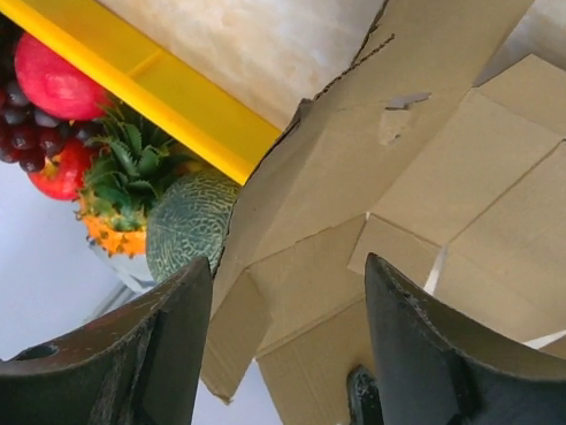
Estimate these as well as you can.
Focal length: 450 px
Operator: If you measured from the camera, how much farther would the spot at <17, 230> be than the paper box at <473, 153>? No need to be exact. Answer in a sentence.
Robot: Taking the paper box at <473, 153> as the reference, the spot at <17, 230> is farther away by 37 centimeters.
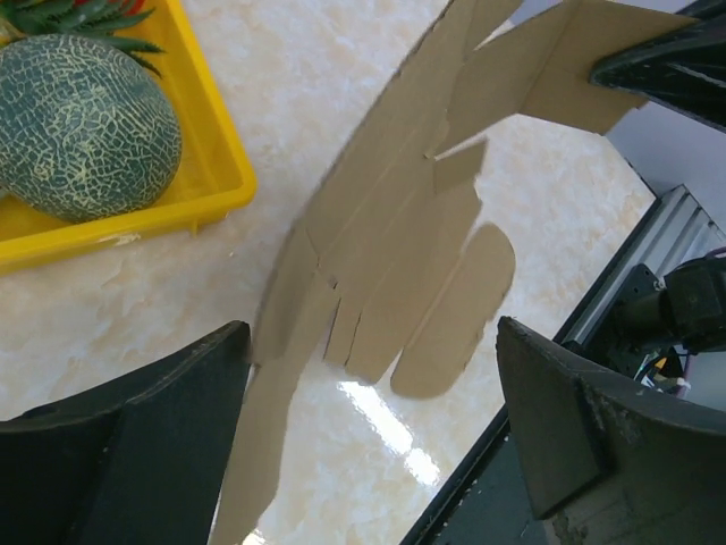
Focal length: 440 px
Operator: If you measured from the camera, how much farther would the spot at <590, 232> be than the spot at <285, 452>? No need to be exact. Answer in a sentence.
Robot: Taking the spot at <285, 452> as the reference, the spot at <590, 232> is farther away by 23 centimeters.
